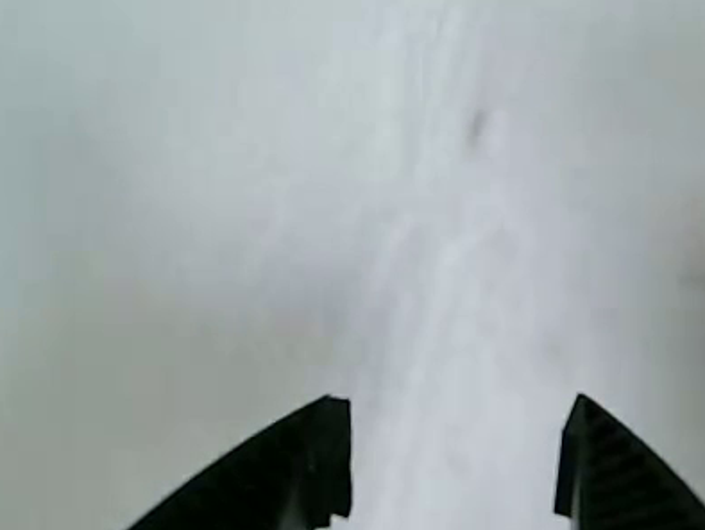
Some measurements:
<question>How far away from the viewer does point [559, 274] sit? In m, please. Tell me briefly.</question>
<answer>Point [559, 274] lies at roughly 0.213 metres from the camera.</answer>
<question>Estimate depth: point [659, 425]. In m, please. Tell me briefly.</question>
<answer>The estimated depth of point [659, 425] from the camera is 0.196 metres.</answer>
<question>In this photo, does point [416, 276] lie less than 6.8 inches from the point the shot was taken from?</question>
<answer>No</answer>
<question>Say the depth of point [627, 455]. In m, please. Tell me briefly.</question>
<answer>Looking through the camera, point [627, 455] is about 0.113 metres away.</answer>
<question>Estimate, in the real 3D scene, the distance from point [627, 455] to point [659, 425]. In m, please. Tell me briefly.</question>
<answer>As the crow flies, point [627, 455] to point [659, 425] is 0.091 metres.</answer>
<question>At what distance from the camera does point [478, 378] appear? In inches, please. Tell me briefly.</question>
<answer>Relative to the camera, point [478, 378] sits at a depth of 8.2 inches.</answer>
